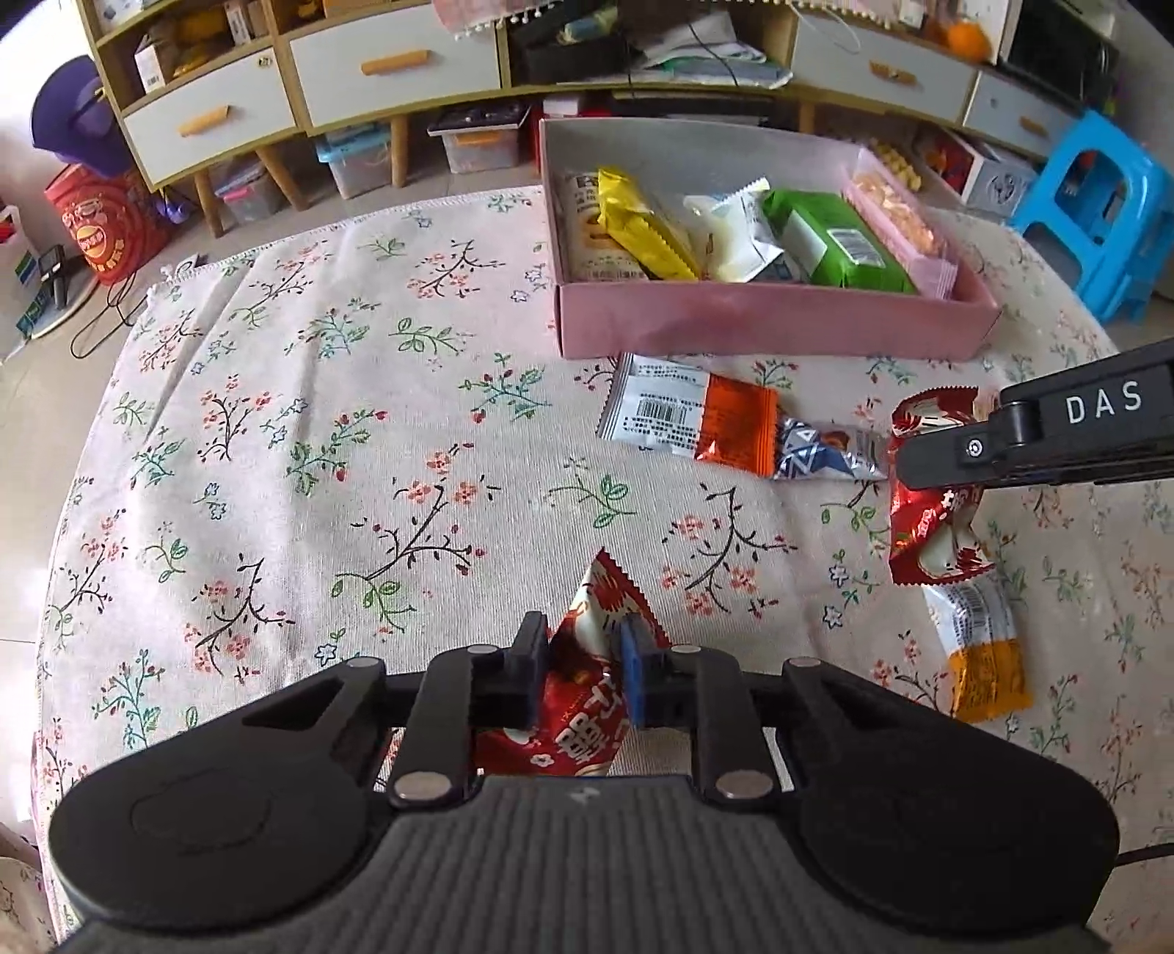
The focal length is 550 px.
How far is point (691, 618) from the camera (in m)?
0.192
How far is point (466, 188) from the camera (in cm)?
93.0
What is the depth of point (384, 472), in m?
0.225
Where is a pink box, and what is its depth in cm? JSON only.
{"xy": [674, 157], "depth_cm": 33.5}
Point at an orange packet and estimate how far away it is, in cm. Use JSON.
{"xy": [662, 405], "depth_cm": 22.7}
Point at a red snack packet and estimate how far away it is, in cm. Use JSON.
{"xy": [935, 544], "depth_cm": 16.0}
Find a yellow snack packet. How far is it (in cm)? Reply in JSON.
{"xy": [629, 220], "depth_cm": 22.7}
